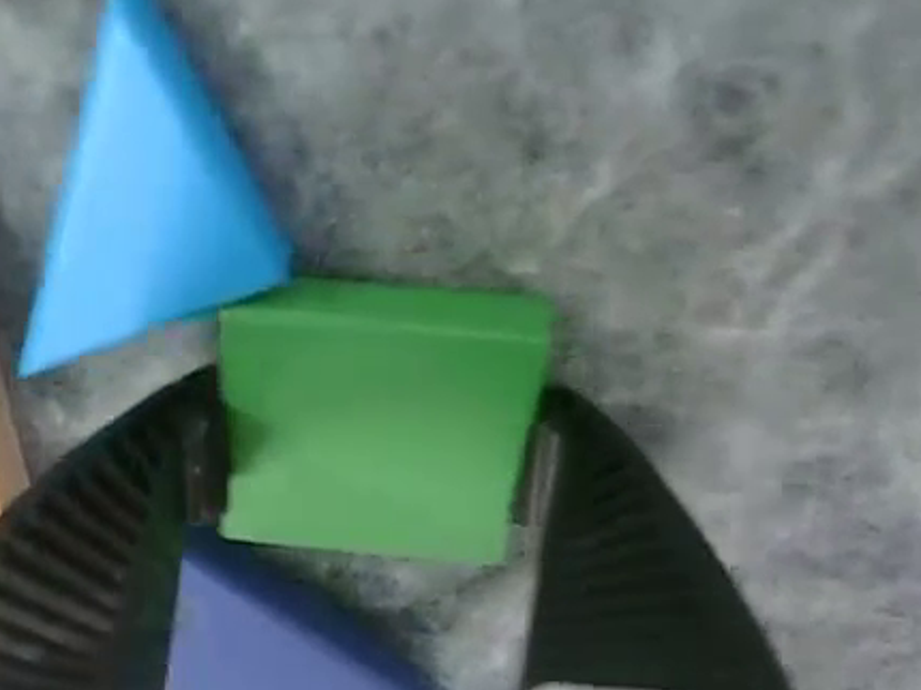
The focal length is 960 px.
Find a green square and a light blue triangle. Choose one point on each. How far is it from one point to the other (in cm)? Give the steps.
Green square: at (373, 421), depth ≈ 11.9 cm
Light blue triangle: at (151, 198), depth ≈ 10.7 cm
Difference in the image plane ≈ 3.7 cm
Depth difference = 11.9 - 10.7 = 1.2 cm
Straight-line distance = √(difference in the image plane² + depth difference²) = √(3.7² + 1.2²) = 3.9 cm
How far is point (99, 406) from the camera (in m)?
0.131
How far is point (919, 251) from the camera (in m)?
0.109
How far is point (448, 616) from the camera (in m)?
0.142
